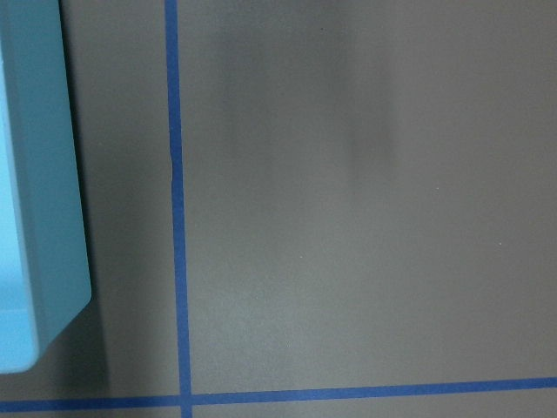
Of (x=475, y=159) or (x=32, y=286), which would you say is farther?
(x=475, y=159)

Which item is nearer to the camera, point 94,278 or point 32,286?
point 32,286

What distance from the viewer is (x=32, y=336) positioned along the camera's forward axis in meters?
0.24

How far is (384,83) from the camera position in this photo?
341 millimetres

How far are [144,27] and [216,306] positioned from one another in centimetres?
24.1

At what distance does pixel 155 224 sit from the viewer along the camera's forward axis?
1.119 feet

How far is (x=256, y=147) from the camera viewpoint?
1.117 feet

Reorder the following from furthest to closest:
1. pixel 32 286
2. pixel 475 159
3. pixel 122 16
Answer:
1. pixel 475 159
2. pixel 122 16
3. pixel 32 286

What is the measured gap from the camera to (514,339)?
0.36 metres

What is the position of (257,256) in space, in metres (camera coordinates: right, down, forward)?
(-0.019, 0.042, 0.348)

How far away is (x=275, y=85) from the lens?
1.106 feet

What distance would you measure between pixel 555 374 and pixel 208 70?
415 millimetres

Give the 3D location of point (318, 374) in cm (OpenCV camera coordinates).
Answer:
(3.5, 14.9, 35.9)

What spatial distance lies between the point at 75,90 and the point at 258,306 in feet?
0.78

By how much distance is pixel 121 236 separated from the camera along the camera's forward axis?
341 millimetres

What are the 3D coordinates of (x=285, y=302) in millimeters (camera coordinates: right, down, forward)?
(6, 83, 352)

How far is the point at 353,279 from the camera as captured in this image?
35.4 cm

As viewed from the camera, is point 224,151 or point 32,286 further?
point 224,151

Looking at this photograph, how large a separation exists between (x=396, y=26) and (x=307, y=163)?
0.449 feet

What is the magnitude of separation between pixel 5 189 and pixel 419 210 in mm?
349

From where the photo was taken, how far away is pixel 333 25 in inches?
13.21

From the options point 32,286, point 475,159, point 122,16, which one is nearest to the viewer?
point 32,286

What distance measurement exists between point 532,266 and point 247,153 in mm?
274
